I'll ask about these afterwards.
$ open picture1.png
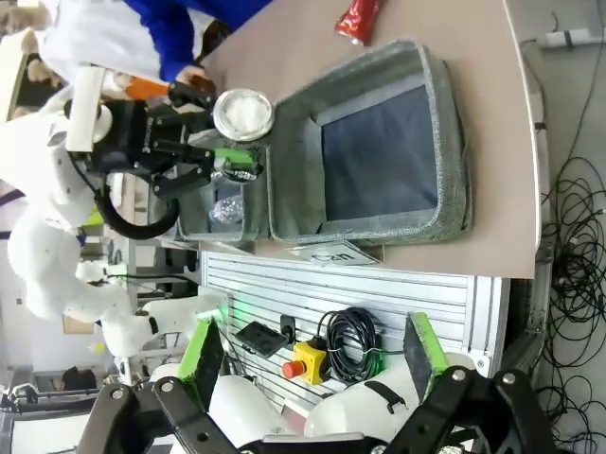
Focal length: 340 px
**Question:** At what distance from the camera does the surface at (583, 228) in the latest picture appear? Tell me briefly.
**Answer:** It's roughly 94.1 cm from the lens.

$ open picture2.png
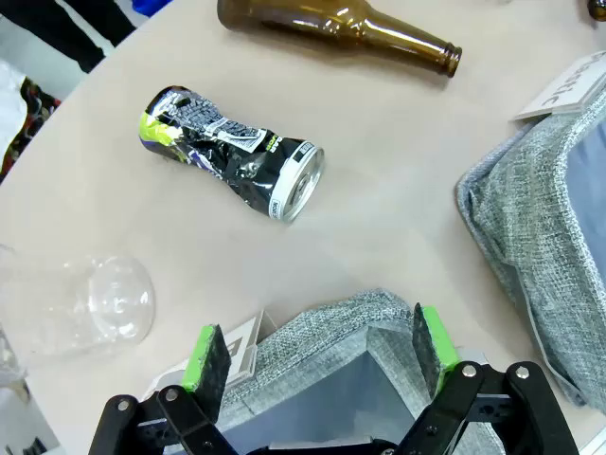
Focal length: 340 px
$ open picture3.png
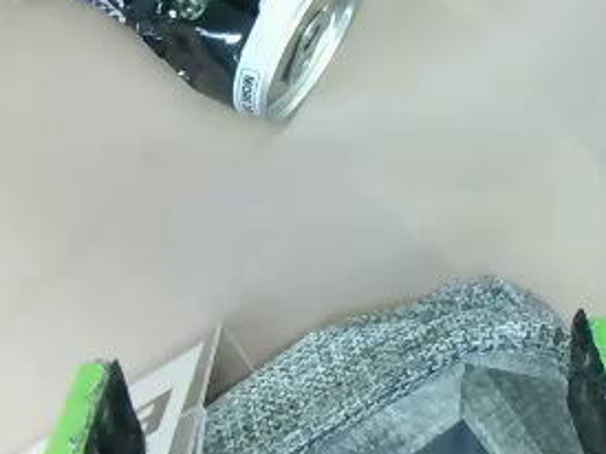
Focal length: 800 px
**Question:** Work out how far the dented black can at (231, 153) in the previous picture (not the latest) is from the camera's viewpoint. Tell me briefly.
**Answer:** Somewhere near 21.0 cm.

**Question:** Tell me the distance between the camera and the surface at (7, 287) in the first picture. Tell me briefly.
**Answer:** I'd estimate 405.0 cm.

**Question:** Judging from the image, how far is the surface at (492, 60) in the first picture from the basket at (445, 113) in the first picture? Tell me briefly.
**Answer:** The distance is about 11.3 cm.

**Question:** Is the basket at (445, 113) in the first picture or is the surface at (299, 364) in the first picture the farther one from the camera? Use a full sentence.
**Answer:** The farther one is the surface at (299, 364) in the first picture.

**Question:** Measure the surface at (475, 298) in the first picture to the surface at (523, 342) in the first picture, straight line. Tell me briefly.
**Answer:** About 72.5 cm.

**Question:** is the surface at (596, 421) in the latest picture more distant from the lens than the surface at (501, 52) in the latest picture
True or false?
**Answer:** false

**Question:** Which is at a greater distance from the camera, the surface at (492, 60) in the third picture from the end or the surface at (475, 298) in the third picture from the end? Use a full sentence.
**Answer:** The surface at (475, 298) in the third picture from the end is further.

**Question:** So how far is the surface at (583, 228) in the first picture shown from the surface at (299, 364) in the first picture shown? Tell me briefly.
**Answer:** 108.6 cm

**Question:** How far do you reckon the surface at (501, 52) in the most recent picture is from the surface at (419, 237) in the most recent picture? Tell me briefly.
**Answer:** They're about 6.2 cm apart.

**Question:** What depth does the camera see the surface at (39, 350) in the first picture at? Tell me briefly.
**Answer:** Close to 425.0 cm.

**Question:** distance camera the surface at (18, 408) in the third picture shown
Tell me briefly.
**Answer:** Around 26.4 cm.

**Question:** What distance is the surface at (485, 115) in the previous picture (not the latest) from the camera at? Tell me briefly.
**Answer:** About 23.3 cm from the camera.

